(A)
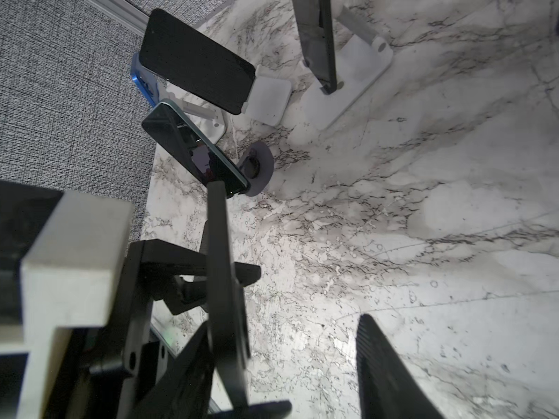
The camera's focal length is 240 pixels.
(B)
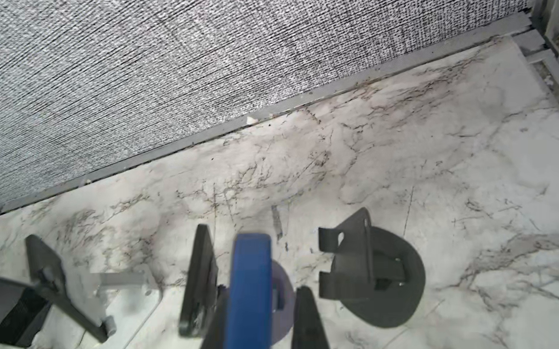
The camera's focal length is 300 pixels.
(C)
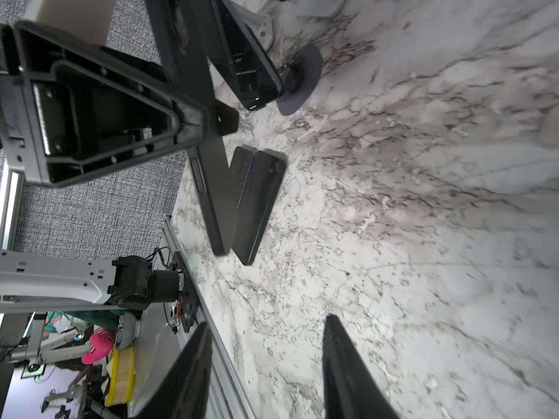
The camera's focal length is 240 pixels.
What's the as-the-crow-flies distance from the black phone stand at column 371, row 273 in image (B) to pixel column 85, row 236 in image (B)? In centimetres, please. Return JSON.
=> {"result_cm": 53.0}
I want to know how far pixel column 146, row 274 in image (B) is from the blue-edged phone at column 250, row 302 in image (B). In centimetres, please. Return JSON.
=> {"result_cm": 41.8}
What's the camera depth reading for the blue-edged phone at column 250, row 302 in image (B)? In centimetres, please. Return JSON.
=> {"result_cm": 6.4}
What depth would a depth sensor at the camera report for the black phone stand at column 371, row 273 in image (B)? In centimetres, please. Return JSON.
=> {"result_cm": 21.4}
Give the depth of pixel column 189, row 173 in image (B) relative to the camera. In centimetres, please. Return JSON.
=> {"result_cm": 48.0}
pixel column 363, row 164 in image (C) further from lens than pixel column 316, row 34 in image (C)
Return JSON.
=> {"result": false}
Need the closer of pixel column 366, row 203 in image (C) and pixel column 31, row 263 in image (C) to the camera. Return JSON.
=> {"result": "pixel column 366, row 203 in image (C)"}
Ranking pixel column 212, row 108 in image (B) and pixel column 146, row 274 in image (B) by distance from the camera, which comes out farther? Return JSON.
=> {"result": "pixel column 212, row 108 in image (B)"}
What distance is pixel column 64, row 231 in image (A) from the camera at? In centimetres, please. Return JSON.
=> {"result_cm": 6.5}
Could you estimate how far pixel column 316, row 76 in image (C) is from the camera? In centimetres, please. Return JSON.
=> {"result_cm": 28.2}
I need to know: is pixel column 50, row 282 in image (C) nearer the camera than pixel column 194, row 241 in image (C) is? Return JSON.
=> {"result": true}
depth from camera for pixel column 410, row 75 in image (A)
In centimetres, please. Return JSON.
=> {"result_cm": 24.6}
